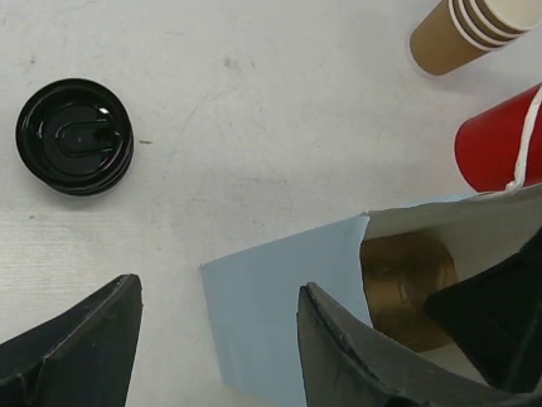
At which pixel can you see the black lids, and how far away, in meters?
(74,136), 0.397 meters

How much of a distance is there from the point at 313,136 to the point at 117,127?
0.728 feet

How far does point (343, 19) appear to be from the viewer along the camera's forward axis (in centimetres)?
59.8

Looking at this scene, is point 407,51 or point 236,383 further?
point 407,51

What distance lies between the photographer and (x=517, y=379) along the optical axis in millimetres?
223

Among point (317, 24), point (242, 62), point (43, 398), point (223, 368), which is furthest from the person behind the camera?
point (317, 24)

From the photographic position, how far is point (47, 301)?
15.73 inches

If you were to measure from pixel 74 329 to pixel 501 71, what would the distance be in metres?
0.706

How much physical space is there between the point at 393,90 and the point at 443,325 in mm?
384

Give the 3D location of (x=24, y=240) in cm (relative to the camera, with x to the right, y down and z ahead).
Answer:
(-20.9, 3.1, 40.4)

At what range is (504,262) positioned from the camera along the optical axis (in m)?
0.244

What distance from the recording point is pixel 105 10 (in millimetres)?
484

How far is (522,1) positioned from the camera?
528mm

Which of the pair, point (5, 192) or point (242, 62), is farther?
point (242, 62)

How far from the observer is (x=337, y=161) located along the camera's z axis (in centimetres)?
54.8

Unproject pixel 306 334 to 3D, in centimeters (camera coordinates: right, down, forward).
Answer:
(0.9, 3.5, 13.0)

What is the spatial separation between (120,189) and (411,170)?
329mm

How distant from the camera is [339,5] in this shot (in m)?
0.601

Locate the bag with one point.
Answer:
(275, 316)
